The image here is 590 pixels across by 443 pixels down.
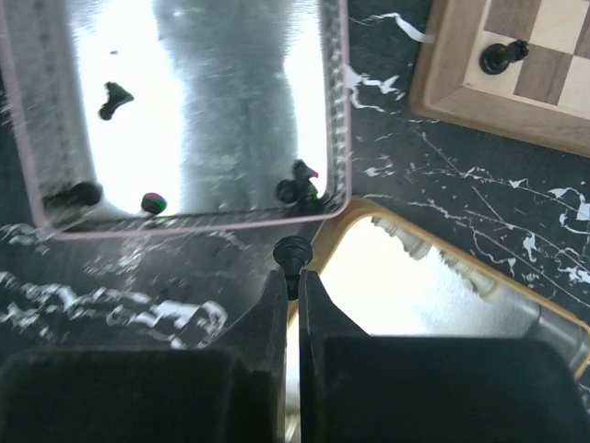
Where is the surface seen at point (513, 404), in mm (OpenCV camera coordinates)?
(17, 14, 30)

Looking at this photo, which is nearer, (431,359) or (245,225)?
(431,359)

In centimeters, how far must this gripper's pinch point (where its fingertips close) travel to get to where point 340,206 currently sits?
8.6

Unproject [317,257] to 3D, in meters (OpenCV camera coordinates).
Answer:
(0.013, 0.021, 0.235)

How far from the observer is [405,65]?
0.259m

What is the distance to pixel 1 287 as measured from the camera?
0.888 ft

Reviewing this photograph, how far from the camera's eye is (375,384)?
1.24 inches

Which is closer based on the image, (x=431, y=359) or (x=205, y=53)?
(x=431, y=359)

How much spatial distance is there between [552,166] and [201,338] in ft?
0.914

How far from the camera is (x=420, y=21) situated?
0.255 metres

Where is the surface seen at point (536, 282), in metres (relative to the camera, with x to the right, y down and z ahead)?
(0.181, 0.046, 0.295)

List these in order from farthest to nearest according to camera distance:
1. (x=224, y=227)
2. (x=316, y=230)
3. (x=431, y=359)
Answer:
(x=316, y=230)
(x=224, y=227)
(x=431, y=359)

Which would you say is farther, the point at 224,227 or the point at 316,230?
the point at 316,230

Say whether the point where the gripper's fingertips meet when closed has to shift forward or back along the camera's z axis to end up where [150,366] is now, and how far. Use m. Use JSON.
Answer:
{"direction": "back", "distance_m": 0.116}

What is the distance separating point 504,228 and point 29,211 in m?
0.326

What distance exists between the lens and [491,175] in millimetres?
277

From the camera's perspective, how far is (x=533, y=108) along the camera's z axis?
24.4cm

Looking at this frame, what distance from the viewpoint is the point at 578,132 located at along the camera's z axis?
248 millimetres

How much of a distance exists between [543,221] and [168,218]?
26.5 centimetres

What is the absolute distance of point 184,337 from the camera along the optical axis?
0.286 meters

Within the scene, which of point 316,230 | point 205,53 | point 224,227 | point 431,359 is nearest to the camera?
point 431,359

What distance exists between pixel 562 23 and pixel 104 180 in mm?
298

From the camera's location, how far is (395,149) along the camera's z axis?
0.269 meters

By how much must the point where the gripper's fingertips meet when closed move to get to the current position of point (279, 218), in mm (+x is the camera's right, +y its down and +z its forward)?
(-9, -22, 83)

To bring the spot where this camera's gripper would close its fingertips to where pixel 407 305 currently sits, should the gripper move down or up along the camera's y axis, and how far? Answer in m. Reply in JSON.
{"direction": "down", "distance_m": 0.041}

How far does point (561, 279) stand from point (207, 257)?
0.263 m

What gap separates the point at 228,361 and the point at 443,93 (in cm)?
24.4
